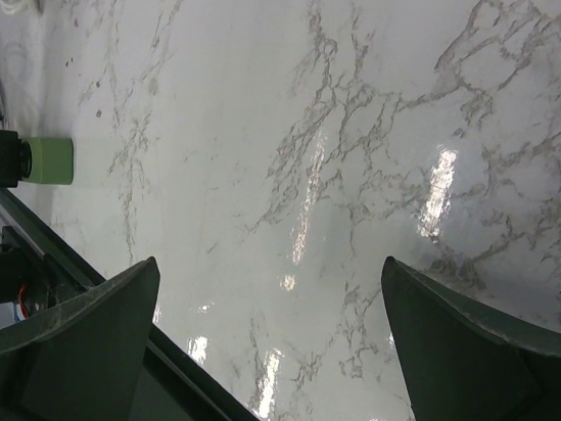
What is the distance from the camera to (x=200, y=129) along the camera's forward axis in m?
0.246

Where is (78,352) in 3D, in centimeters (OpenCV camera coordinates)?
(-4.6, 3.2, 8.9)

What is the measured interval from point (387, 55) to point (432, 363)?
0.384 ft

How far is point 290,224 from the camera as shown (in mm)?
199

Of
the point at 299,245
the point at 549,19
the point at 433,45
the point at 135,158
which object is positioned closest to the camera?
the point at 549,19

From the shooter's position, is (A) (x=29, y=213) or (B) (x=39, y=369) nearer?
(B) (x=39, y=369)

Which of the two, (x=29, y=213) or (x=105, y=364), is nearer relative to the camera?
(x=105, y=364)

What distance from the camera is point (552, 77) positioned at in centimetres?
12.4

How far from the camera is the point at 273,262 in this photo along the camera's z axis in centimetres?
20.7

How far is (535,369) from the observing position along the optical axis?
0.063 meters

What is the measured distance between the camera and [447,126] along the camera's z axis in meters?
0.146

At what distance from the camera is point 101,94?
0.342m

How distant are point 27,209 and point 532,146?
56.3cm

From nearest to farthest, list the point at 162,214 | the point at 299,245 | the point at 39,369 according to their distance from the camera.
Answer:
the point at 39,369 < the point at 299,245 < the point at 162,214

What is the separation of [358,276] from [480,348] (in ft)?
0.309

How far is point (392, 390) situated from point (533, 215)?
88 millimetres

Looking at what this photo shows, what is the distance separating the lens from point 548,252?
126 millimetres

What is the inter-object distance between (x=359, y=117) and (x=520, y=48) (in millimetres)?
62

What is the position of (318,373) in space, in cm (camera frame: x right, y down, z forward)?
(1.8, 7.8, 18.9)

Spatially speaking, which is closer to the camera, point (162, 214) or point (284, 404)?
point (284, 404)

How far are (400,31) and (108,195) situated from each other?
10.64 inches

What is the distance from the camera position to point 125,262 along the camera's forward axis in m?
0.320

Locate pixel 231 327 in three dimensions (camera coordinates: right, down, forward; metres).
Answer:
(-0.029, 0.068, 0.232)
